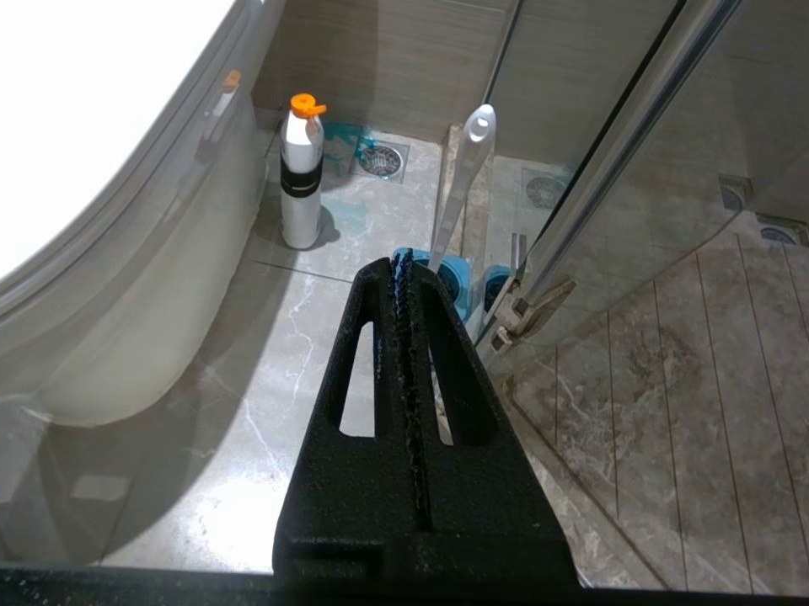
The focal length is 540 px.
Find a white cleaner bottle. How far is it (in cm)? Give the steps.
Position in the image: (302, 178)
Endpoints: (280, 170), (322, 172)
Size in pixels = √((322 − 280)² + (172 − 170)²) = 42 px
Actual size ≈ 5.4 cm
Depth = focal length × actual size ÷ size in pixels = 540 × 5.4 ÷ 42 = 69.4 cm
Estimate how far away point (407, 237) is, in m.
0.867
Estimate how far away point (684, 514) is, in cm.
64.7
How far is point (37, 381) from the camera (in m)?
0.435
